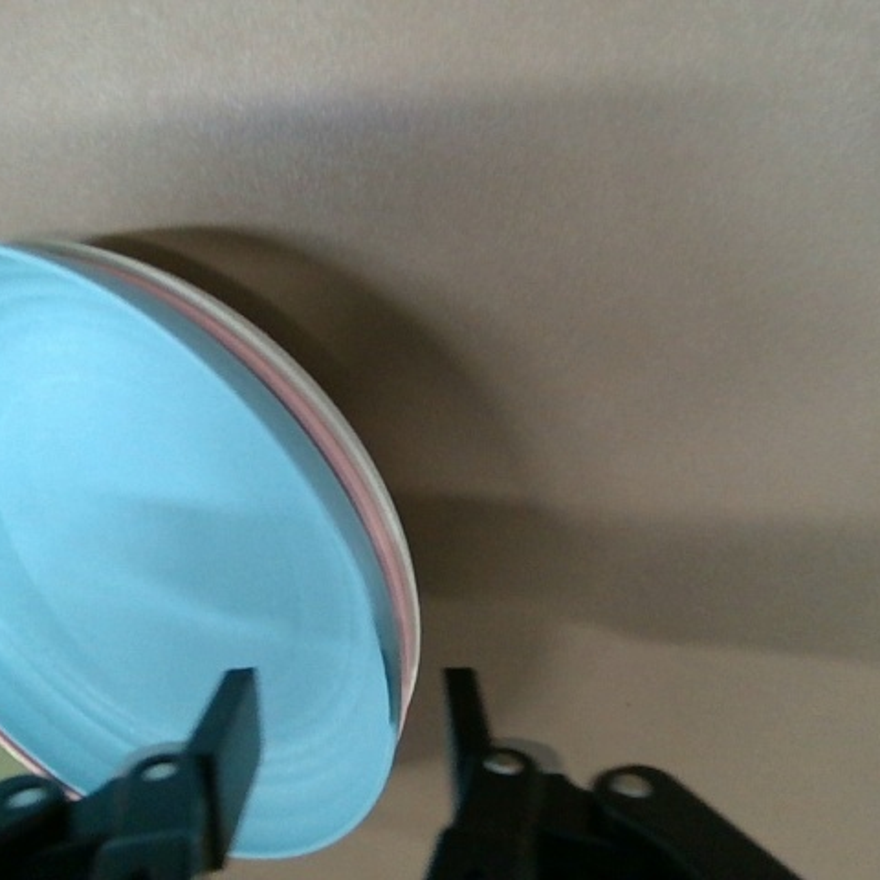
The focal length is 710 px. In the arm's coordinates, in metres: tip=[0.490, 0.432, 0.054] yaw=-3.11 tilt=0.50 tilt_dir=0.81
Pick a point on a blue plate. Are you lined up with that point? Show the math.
Blue plate: pixel (96, 517)
Going straight down, the gripper lands at: (416, 583)
Error right in the picture ≈ -0.098 m
Error up in the picture ≈ 0.010 m
Picture right, in the arm's axes = (cos(yaw), sin(yaw)) = (cos(-3.11), sin(-3.11)) = (-1.000, -0.032)
Picture up, in the arm's axes = (-sin(yaw), cos(yaw)) = (0.032, -1.000)
Move = error right · picture right + error up · picture up = -0.098 · (-1.000, -0.032) + 0.010 · (0.032, -1.000) = (0.098, -0.007) m
Goal = tip + move = (0.490, 0.432) + (0.098, -0.007) = (0.588, 0.425) m
Distance to move = √(0.098² + (-0.007)²) = 0.098 m
Lined up (within 0.02 m)? 0.098 ≥ 0.02, so no
